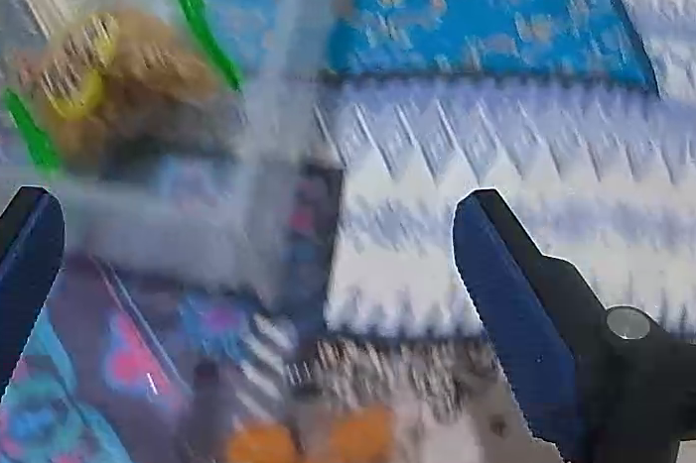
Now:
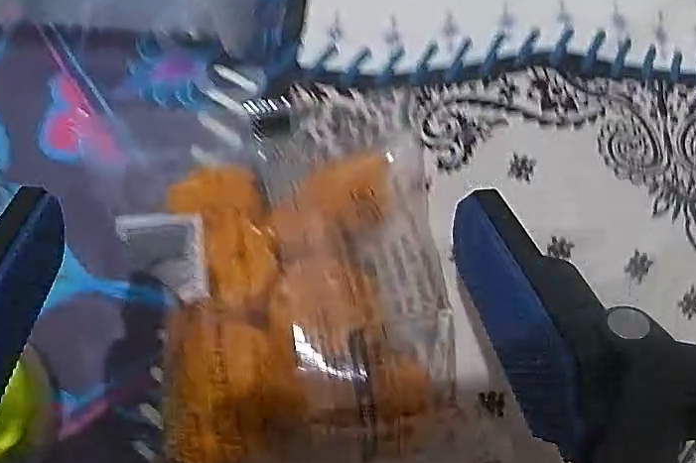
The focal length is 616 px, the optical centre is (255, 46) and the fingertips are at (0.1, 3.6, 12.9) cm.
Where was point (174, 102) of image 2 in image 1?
[221, 353]
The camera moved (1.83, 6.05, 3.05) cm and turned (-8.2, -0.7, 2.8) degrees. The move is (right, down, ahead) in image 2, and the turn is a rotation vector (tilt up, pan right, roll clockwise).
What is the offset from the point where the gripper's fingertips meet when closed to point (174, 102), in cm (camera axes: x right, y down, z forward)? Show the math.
Match in image 1: (221, 353)
Lens distortion: too large to triangulate
Depth ~ 17.6 cm
Right of the camera = (x - centre x) * depth / focal length = (174 - 255) * 17.6 / 616 = -2.3 cm
Down from the camera = (y - centre y) * depth / focal length = (102 - 46) * 17.6 / 616 = 1.6 cm
Offset = (right, down, depth) - fingertips = (-2.3, 1.6, 17.6) - (0.1, 3.6, 12.9) = (-2.4, -2.0, 4.7) cm
Between the fingers? no
